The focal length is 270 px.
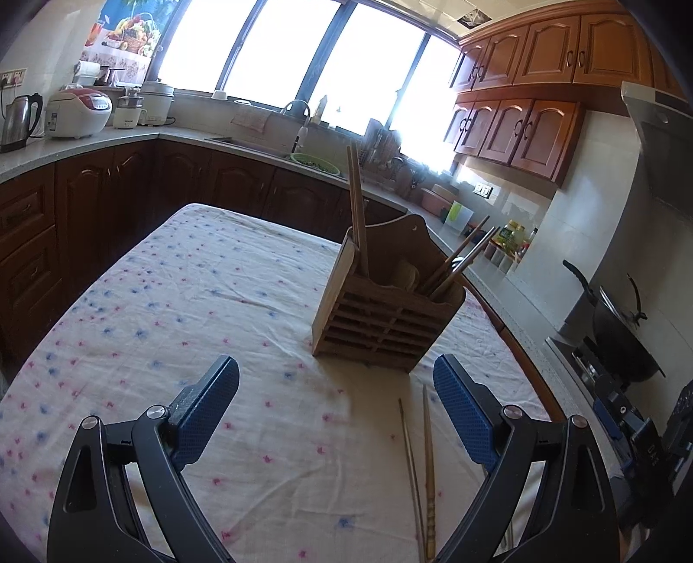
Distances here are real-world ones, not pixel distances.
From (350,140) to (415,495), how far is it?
1.860 m

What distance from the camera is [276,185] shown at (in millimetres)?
1256

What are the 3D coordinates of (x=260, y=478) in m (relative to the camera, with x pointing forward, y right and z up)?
(0.164, -0.057, -0.153)

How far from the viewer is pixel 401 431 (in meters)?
0.254

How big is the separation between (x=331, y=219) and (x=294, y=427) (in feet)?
4.076

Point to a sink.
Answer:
[259, 147]

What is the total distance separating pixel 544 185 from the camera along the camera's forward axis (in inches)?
33.98

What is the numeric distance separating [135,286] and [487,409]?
366 millimetres

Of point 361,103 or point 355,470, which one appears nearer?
point 355,470

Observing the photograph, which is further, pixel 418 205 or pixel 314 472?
pixel 418 205

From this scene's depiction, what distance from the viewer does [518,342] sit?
522 millimetres

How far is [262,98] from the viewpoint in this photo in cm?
159.4

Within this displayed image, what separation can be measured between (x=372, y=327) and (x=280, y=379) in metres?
0.116

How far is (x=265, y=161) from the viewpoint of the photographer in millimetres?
1185

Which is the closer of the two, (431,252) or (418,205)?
(431,252)

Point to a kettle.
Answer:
(20, 119)

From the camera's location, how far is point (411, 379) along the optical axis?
334 millimetres

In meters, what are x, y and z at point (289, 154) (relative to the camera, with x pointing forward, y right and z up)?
(1.589, -0.290, 0.849)

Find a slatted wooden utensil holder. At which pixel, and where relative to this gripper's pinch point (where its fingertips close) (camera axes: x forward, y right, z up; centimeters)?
(381, 321), offset (16.1, 5.4, -0.6)

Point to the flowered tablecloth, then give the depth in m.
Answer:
[195, 303], 0.299 m

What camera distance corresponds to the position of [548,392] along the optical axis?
38.7 centimetres
